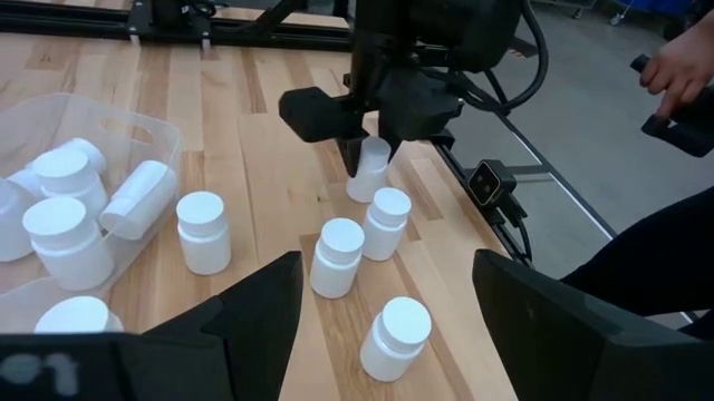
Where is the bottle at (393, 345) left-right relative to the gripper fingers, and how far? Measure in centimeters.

1.3 cm to the right

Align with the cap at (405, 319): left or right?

right

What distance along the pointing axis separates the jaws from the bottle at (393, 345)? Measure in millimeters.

103 mm

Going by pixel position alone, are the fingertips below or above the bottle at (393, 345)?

above

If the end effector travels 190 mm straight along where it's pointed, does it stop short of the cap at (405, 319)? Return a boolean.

false

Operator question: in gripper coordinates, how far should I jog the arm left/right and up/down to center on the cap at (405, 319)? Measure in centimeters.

2.2 cm to the right; 10.6 cm down

